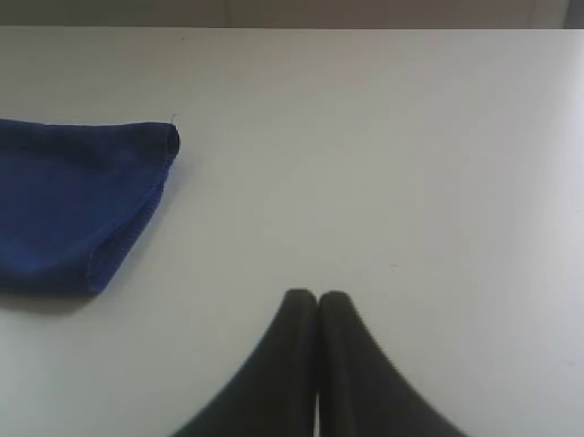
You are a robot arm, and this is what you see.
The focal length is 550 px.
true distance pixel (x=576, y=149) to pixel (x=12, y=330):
43.3 centimeters.
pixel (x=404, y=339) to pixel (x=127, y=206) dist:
21.4 centimeters.
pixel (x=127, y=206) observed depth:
40.2 centimeters.
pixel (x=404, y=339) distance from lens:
31.1 centimeters.
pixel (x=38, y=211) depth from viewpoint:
41.1 centimeters.
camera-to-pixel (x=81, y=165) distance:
45.3 centimeters.
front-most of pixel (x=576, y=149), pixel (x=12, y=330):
Pixel (x=12, y=330).
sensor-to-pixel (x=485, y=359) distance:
29.8 centimeters.
